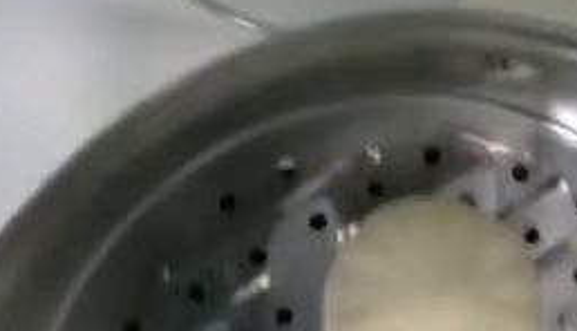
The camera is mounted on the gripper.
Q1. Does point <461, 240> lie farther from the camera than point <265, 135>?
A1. nope

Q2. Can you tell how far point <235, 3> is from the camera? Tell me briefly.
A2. The depth is 0.436 m.

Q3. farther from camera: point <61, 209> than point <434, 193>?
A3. nope

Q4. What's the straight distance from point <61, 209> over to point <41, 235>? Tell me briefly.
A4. That's roughly 0.008 m.

